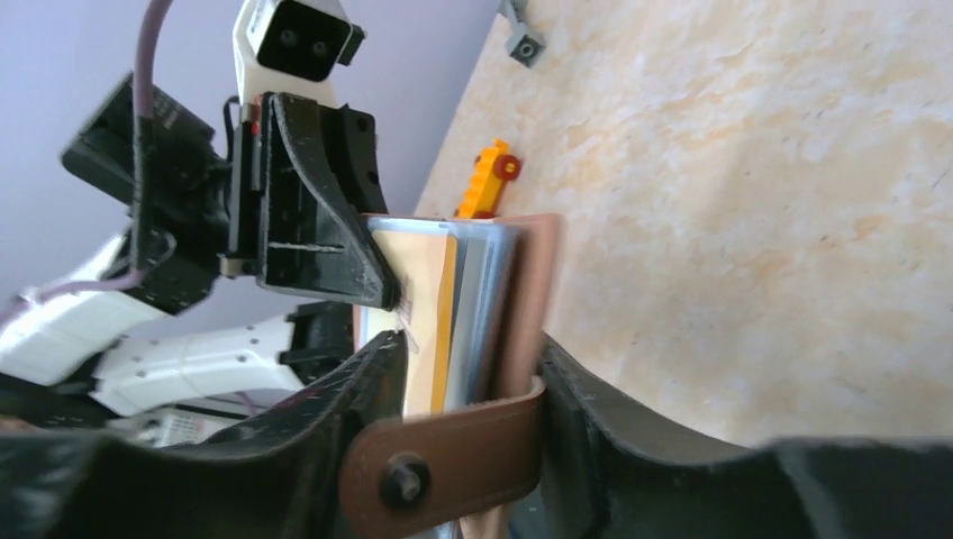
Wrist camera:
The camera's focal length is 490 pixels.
required lateral move for the yellow toy car @ 498,167:
right
the yellow toy car @ 498,167 approach-axis distance ahead of gripper:
0.333 m
